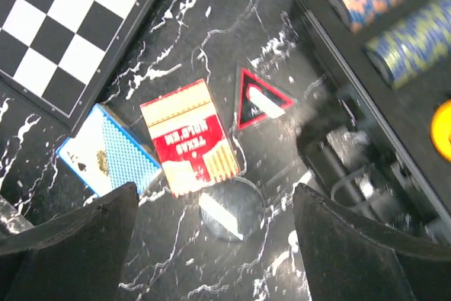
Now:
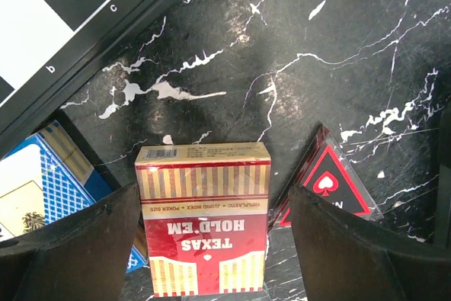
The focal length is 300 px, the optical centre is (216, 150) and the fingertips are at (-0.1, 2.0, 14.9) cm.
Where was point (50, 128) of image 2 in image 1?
[103, 104]
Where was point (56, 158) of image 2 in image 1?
[107, 114]
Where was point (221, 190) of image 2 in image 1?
[185, 106]
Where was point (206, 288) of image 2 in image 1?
[202, 179]
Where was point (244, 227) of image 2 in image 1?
[207, 126]
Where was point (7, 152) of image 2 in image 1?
[85, 116]
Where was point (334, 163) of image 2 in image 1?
[252, 78]
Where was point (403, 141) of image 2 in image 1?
[291, 54]
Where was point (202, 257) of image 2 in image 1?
[191, 155]
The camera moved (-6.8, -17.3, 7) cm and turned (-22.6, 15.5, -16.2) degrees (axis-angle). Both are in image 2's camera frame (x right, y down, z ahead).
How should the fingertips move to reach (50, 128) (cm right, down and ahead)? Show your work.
In image 1: (103, 104)
Lens distortion: small
With the camera's turn undone = (103, 104) rotated by (22.6, -15.5, 16.2) degrees = (7, -112)
Disparity in y = -112 - 128 = -240 px
Pixels from centre = -112 - 150 = -262 px
Depth = (focal length * move down - pixels from centre * move ahead) / disparity = (300 * (-17.3) - (-262) * 7) / (-240) = (-5190 - (-1834)) / (-240) = -3356 / (-240) = 14.0 cm
Right of the camera = (x - centre x) * depth / focal length = (50 - 216) * 14.0 / 300 = -7.7 cm
Down from the camera = (y - centre y) * depth / focal length = (128 - 150) * 14.0 / 300 = -1.0 cm
Offset = (right, down, depth) - fingertips = (-7.7, -1.0, 14.0) - (-0.1, 2.0, 14.9) = (-7.6, -3.0, -0.9) cm
Between the fingers? no
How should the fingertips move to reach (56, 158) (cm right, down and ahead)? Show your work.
In image 1: (107, 114)
Lens distortion: small
With the camera's turn undone = (107, 114) rotated by (22.6, -15.5, 16.2) degrees = (12, -94)
Disparity in y = -94 - 158 = -252 px
Pixels from centre = -94 - 150 = -244 px
Depth = (focal length * move down - pixels from centre * move ahead) / disparity = (300 * (-17.3) - (-244) * 7) / (-252) = (-5190 - (-1708)) / (-252) = -3482 / (-252) = 13.8 cm
Right of the camera = (x - centre x) * depth / focal length = (56 - 216) * 13.8 / 300 = -7.4 cm
Down from the camera = (y - centre y) * depth / focal length = (158 - 150) * 13.8 / 300 = 0.4 cm
Offset = (right, down, depth) - fingertips = (-7.4, 0.4, 13.8) - (-0.1, 2.0, 14.9) = (-7.3, -1.6, -1.1) cm
Between the fingers? no
